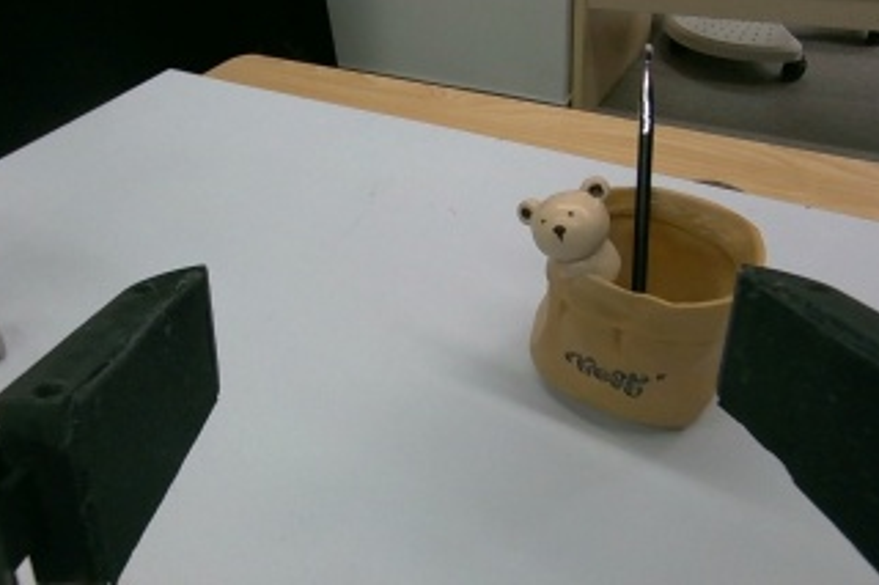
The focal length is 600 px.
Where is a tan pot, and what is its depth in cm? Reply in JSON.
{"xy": [627, 347], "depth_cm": 22.1}
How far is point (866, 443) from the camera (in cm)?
7.1
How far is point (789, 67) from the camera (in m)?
1.648
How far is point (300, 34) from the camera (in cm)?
162.4
